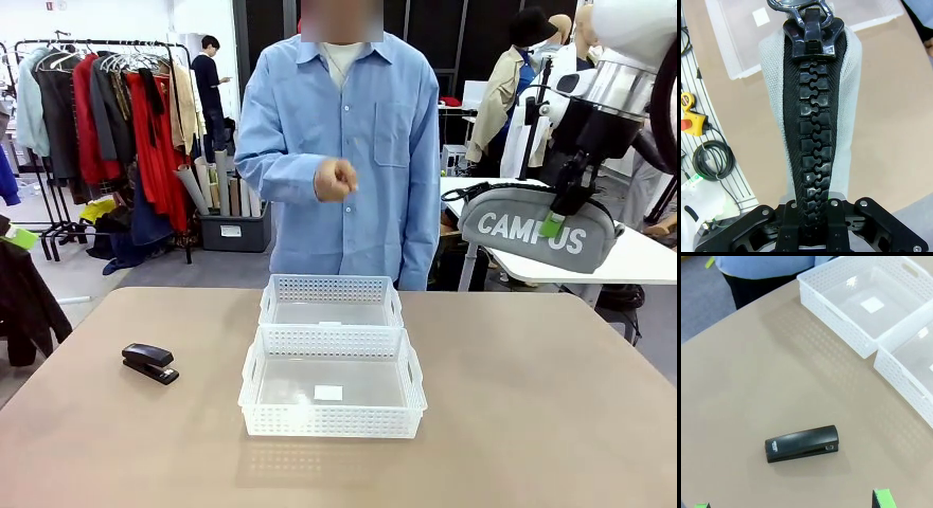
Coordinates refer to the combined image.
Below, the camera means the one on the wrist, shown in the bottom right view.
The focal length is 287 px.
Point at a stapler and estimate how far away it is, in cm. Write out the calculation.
Location: (801, 444)
Edges: (765, 450), (838, 437)
Span in the image = sqrt((838 - 765)^2 + (450 - 437)^2) = 74 px
True span: about 11.4 cm
Depth = focal length * true span / span in the image = 287 * 11.4 / 74 = 44.2 cm
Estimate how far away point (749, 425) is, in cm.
49.5
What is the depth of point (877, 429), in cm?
48.7
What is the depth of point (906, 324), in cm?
49.6
